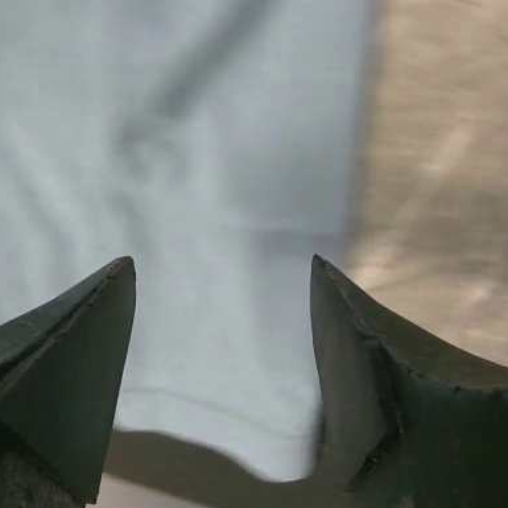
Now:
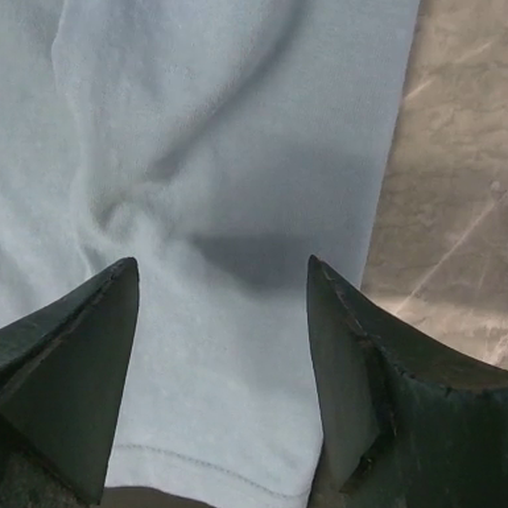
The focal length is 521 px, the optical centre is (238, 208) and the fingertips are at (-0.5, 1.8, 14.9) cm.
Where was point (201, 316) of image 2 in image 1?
[208, 256]
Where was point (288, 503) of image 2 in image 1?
[293, 444]
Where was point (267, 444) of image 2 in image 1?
[271, 382]
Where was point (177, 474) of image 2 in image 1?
[188, 417]
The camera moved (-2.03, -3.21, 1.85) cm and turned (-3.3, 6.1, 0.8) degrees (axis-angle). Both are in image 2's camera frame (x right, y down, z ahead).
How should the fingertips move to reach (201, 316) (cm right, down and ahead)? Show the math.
Match in image 1: (208, 256)
Lens distortion: small
Without the rotation = (208, 256) rotated by (3.3, -6.1, -0.8) degrees = (152, 227)
Shift in y = 227 - 316 = -89 px
Pixels from centre = 227 - 208 = 19 px
Depth = (focal length · move down - pixels from centre · move ahead) / shift = (521 · (-3.21) - 19 · 1.85) / (-89) = (-1672.41 - 35.15) / (-89) = -1707.56 / (-89) = 19.2 cm
Right of the camera = (x - centre x) · depth / focal length = (201 - 238) · 19.2 / 521 = -1.4 cm
Down from the camera = (y - centre y) · depth / focal length = (316 - 208) · 19.2 / 521 = 4.0 cm
Offset = (right, down, depth) - fingertips = (-1.4, 4.0, 19.2) - (-0.5, 1.8, 14.9) = (-0.9, 2.2, 4.3) cm
Between the fingers? no
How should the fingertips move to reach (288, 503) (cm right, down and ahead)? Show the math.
Match in image 1: (293, 444)
Lens distortion: small
Without the rotation = (293, 444) rotated by (3.3, -6.1, -0.8) degrees = (240, 407)
Shift in y = 407 - 503 = -96 px
Pixels from centre = 407 - 208 = 199 px
Depth = (focal length · move down - pixels from centre · move ahead) / shift = (521 · (-3.21) - 199 · 1.85) / (-96) = (-1672.41 - 368.15) / (-96) = -2040.56 / (-96) = 21.3 cm
Right of the camera = (x - centre x) · depth / focal length = (288 - 238) · 21.3 / 521 = 2.0 cm
Down from the camera = (y - centre y) · depth / focal length = (503 - 208) · 21.3 / 521 = 12.1 cm
Offset = (right, down, depth) - fingertips = (2.0, 12.1, 21.3) - (-0.5, 1.8, 14.9) = (2.5, 10.3, 6.4) cm
Between the fingers? no
